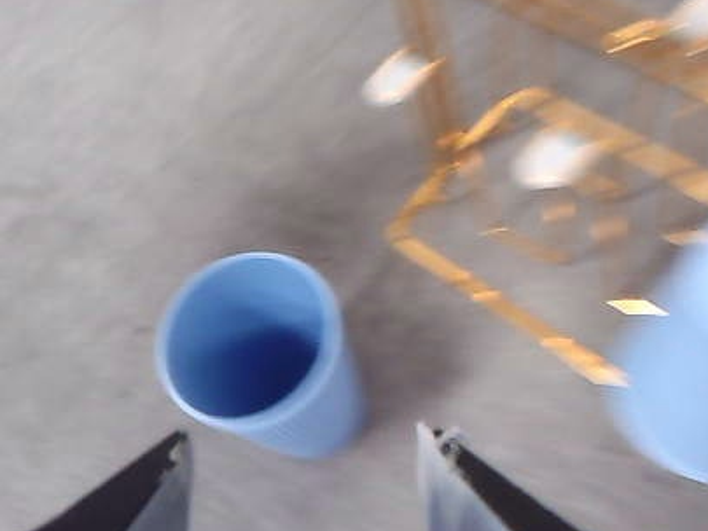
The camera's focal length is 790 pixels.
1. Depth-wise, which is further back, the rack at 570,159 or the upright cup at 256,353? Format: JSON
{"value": "upright cup"}
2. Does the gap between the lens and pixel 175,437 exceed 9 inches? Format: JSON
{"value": false}
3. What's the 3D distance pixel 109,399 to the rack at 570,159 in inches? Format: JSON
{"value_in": 11.9}
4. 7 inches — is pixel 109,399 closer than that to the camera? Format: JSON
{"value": false}
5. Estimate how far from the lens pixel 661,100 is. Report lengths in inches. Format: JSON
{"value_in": 18.8}
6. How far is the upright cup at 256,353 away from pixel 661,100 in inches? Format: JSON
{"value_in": 11.0}
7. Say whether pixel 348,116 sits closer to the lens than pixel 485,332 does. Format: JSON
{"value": false}
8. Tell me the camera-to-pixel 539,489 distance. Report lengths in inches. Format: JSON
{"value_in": 15.2}
